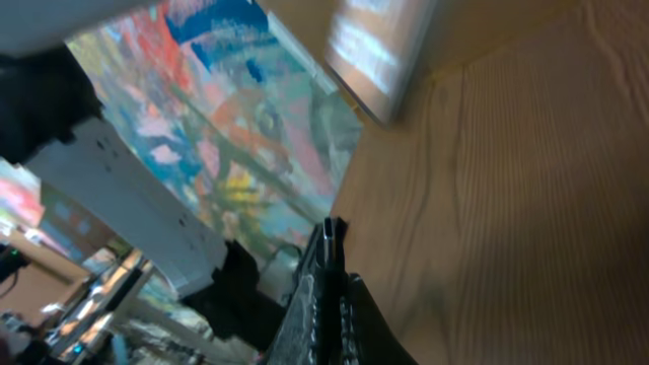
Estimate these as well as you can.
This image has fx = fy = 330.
Prompt: What's the distance between the surface at (304, 292) and the surface at (30, 312)?
Response: 4.077m.

Prompt: Which of these is closer to the viewer: the surface at (607, 327) or the surface at (30, 312)?
Response: The surface at (607, 327).

Prompt: From where this photo was taken, how far away is the surface at (601, 57)?
Response: 0.403m.

Prompt: Okay, the surface at (50, 52) versus the surface at (115, 93): which one's closer to the camera?
Response: The surface at (50, 52).

Prompt: Compare the depth of the surface at (304, 292) and the surface at (308, 190); which is closer to the camera?
Response: The surface at (304, 292).

Prompt: Distance between the surface at (308, 190) and the surface at (115, 93) please
Response: 0.730m.

Prompt: Report the point-to-point distance between the surface at (50, 52) and the surface at (607, 327).
Response: 0.457m.

